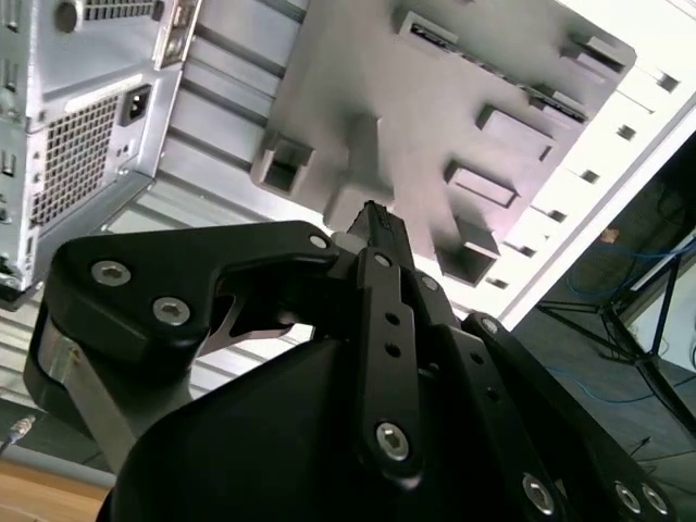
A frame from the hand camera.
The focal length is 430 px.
- Is the point at 307,111 farther from the camera than the point at 414,461, or is it the other way around? Reply in plain English.
- The point at 307,111, I'd say.
- Is the point at 158,270 farther from the camera than the point at 422,175, or is it the other way around? Reply in plain English.
- The point at 422,175, I'd say.
- How far does the point at 594,440 lie from the point of view of this shot? (Unit: millimeters) Reply in plain English.
- Close to 90 mm.
- Please tell me the depth of the point at 505,405 as seen from the camera. (Unit: millimeters) Reply in plain English.
- It's roughly 84 mm from the lens.
- What is the distance between the point at 422,175 and the point at 158,270, measured point to point? (Unit: millimeters) Reply in plain English.
- It's about 283 mm.
